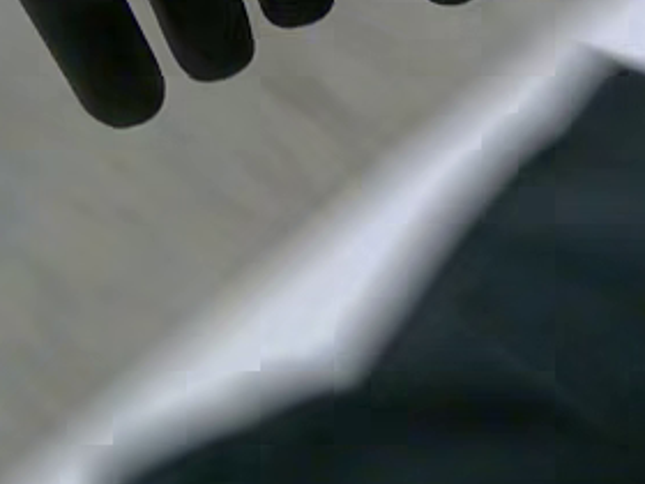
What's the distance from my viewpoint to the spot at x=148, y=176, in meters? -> 0.703 m
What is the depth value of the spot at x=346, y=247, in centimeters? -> 65.3 cm
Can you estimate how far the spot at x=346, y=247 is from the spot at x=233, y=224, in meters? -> 0.119 m
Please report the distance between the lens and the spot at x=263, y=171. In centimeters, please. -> 73.3 cm
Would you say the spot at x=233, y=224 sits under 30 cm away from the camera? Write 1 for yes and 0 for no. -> 0
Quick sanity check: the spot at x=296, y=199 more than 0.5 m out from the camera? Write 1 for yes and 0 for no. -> 1
